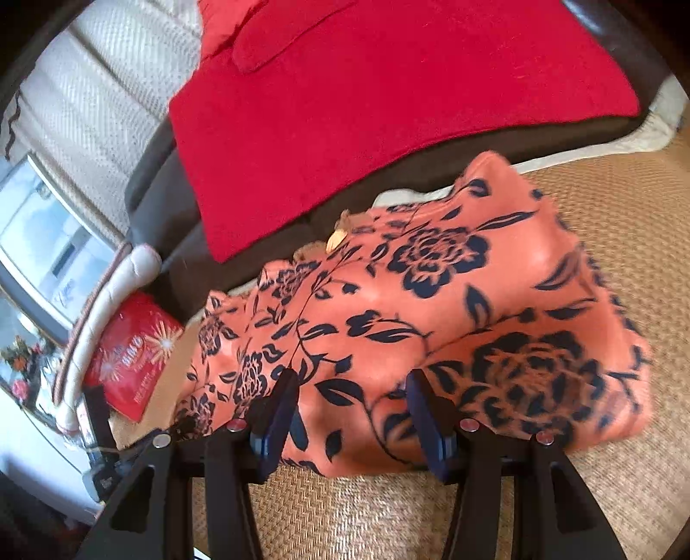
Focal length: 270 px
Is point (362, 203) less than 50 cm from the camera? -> yes
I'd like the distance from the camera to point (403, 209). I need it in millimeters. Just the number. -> 267
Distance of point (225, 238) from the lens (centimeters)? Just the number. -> 48.3
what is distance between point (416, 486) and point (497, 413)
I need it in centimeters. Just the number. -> 7.1
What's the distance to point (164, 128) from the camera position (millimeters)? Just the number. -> 491
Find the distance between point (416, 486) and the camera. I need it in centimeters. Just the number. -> 12.3
